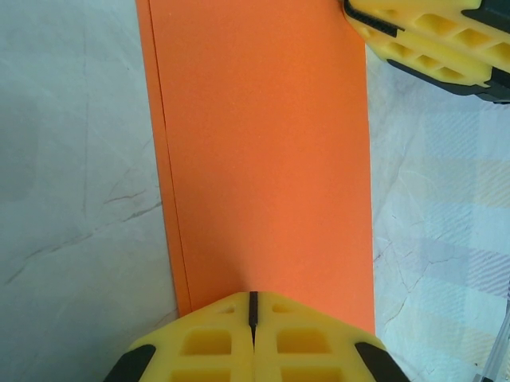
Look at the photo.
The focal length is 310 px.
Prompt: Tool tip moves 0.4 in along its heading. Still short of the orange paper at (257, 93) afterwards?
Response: Yes

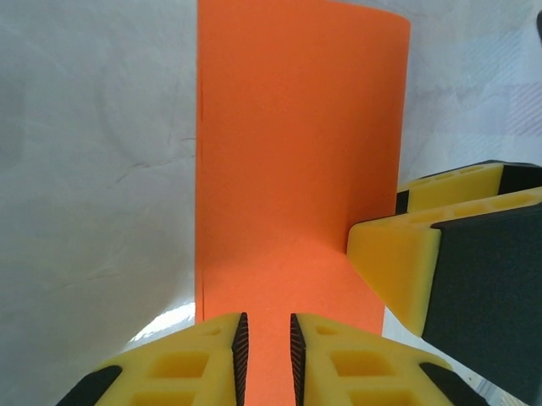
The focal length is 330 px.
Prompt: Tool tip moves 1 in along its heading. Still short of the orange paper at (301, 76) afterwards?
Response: Yes

